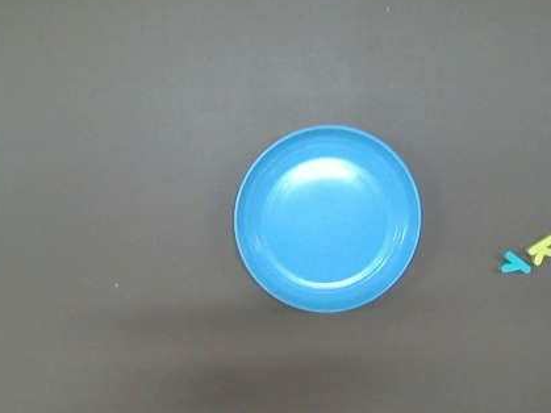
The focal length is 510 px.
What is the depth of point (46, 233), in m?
0.572
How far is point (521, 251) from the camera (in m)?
0.565
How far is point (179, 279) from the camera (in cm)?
57.8
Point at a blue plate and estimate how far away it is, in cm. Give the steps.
Pixel: (328, 201)
Endpoints: (234, 219), (420, 219)
Span in the image = 420 - 234 = 186 px
Actual span ≈ 19.6 cm
Distance = focal length × actual span / span in the image = 510 × 19.6 / 186 = 53.7 cm
